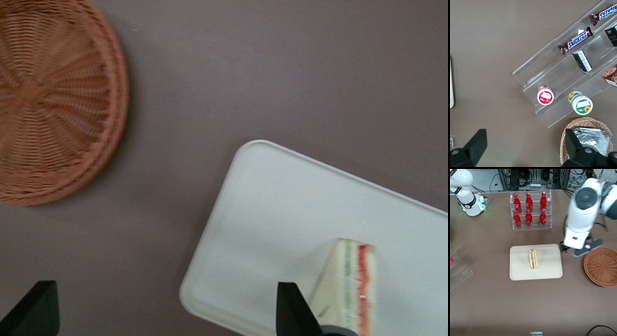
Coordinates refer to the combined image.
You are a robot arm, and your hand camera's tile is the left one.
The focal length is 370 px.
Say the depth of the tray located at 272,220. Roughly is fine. 20 in
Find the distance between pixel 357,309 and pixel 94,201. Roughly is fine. 15 in
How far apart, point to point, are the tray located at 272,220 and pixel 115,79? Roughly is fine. 11 in
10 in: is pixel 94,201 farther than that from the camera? yes
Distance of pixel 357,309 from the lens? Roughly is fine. 19 in
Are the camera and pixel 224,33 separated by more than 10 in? yes
